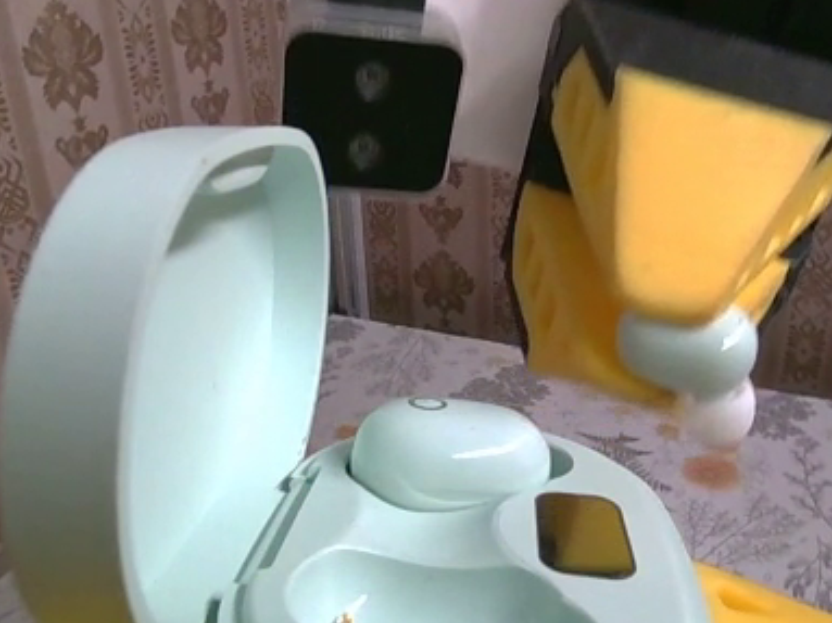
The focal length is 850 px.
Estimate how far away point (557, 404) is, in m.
0.697
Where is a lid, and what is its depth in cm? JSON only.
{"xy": [168, 333], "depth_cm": 7.4}
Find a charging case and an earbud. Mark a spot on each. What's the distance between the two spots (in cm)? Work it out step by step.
Charging case: pixel (164, 498), depth ≈ 7.2 cm
Earbud: pixel (429, 454), depth ≈ 8.2 cm
Offset across the image ≈ 2.3 cm
Depth offset = 8.2 − 7.2 = 1.0 cm
Distance = √(offset across the image² + depth offset²) = √(2.3² + 1.0²) = 2.5 cm
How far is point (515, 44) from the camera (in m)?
0.197
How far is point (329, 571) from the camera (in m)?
0.068
